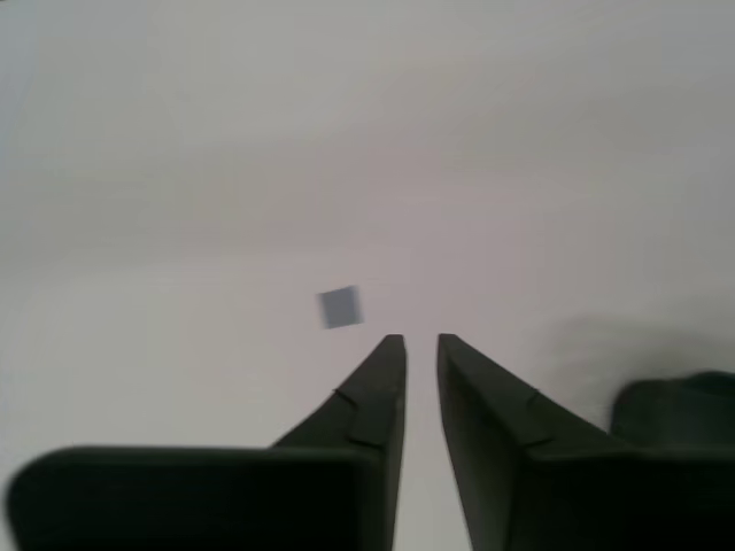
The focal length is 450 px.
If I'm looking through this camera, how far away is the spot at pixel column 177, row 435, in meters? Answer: 0.268 m
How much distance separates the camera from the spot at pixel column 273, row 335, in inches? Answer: 10.9 in
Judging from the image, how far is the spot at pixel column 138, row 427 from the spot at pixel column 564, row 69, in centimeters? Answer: 35.9 cm
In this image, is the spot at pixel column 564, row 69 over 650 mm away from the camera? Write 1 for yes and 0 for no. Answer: 0
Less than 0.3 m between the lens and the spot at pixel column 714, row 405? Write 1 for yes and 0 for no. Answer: 1
